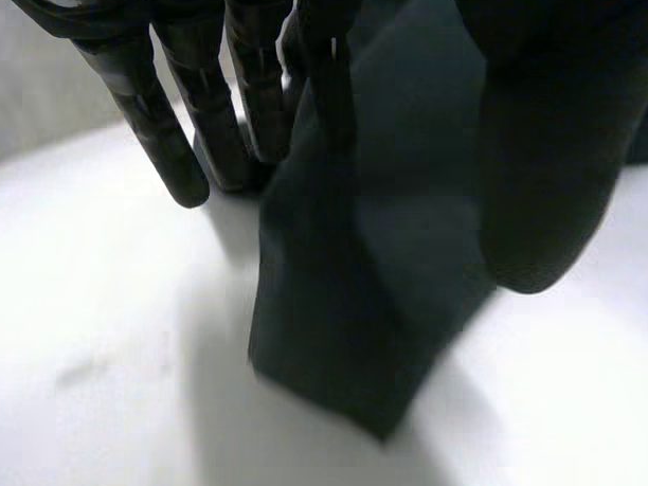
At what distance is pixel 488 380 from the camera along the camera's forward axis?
6.59 inches

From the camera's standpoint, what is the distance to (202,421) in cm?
17.3

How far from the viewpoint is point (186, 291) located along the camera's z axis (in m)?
0.25

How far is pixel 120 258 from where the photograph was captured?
301mm

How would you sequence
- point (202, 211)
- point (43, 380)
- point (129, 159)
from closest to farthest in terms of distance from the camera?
point (43, 380), point (202, 211), point (129, 159)

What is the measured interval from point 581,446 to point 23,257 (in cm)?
40.1

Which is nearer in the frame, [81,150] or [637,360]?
[637,360]

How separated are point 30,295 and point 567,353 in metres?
0.33

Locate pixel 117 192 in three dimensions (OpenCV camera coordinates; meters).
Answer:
(-0.207, -0.051, 0.416)

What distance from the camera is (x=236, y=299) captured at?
0.768 ft

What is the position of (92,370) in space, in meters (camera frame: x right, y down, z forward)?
(-0.119, 0.066, 0.213)

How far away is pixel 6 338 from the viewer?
255 mm

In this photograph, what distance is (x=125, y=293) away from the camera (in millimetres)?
263

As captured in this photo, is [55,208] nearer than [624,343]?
No

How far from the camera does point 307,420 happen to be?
6.51 inches

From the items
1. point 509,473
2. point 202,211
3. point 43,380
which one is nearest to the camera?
point 509,473

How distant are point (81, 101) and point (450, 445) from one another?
717 millimetres

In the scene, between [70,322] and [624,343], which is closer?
[624,343]

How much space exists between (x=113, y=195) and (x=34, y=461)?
289 millimetres

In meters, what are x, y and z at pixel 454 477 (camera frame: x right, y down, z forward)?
(0.046, 0.082, 0.142)

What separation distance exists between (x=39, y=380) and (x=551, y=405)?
244mm

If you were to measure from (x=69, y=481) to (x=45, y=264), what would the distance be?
0.703 feet

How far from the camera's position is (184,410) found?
0.18 m
